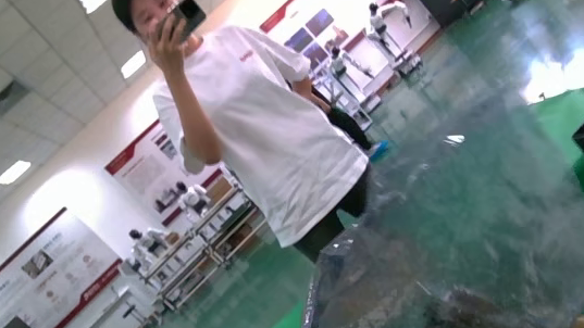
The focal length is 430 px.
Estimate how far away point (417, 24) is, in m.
8.529
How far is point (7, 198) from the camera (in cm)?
793.3
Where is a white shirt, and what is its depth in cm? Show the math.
Pixel: (295, 163)
Endpoints: (217, 30), (327, 213)
Size in the image = sqrt((327 - 217)**2 + (213 - 30)**2) = 214 px
Real size ~ 67.1 cm
Distance from the camera = focal length * real size / size in the image = 430 * 67.1 / 214 = 134.8 cm
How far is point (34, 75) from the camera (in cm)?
548.6
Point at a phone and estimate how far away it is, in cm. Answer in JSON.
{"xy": [188, 11], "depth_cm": 108.5}
